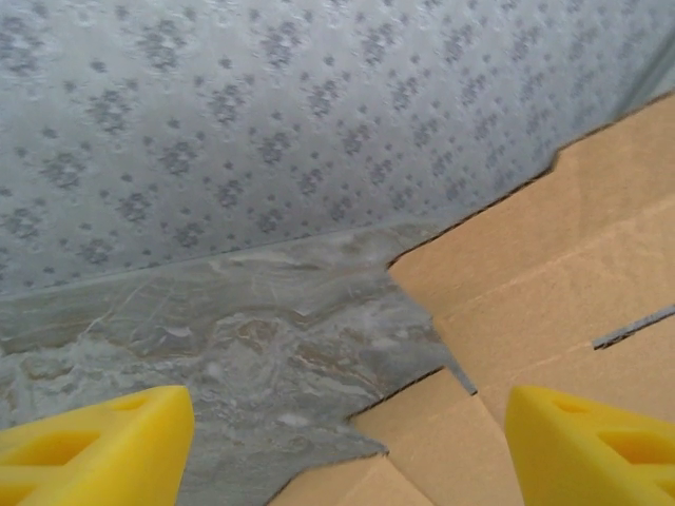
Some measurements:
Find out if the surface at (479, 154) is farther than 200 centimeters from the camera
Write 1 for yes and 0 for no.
0
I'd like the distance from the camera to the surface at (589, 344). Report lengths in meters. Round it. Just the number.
0.17
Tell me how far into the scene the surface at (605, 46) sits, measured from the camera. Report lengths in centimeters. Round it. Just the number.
63
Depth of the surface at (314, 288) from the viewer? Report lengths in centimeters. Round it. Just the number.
60
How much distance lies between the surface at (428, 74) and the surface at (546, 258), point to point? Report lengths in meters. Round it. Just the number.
0.46
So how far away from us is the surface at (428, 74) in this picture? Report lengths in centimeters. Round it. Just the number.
54
